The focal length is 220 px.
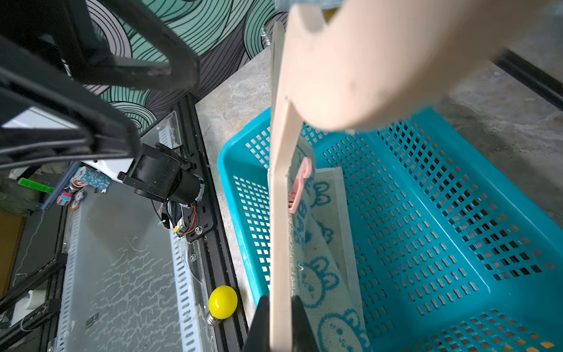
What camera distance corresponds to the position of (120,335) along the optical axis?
429 mm

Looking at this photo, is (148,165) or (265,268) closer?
(265,268)

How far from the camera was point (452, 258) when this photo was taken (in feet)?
0.90

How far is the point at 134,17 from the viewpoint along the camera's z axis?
0.298 feet

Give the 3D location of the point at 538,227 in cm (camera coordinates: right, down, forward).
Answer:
(20.2, 3.8, 18.0)

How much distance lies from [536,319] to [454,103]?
268 millimetres

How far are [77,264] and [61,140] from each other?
28.38 inches

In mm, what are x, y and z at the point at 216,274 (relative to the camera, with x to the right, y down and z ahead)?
(-117, 168, 397)

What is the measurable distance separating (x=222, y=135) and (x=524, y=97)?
20.21 inches

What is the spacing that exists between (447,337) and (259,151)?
324 mm

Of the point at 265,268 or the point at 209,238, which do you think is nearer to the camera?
the point at 265,268

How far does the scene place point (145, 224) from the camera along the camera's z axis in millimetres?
517

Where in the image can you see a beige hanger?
(282,191)

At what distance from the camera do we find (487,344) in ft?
0.64

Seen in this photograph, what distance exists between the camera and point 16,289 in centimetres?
62.0

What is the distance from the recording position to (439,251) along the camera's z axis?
0.28 meters

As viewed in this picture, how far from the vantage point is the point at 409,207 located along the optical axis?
0.31m
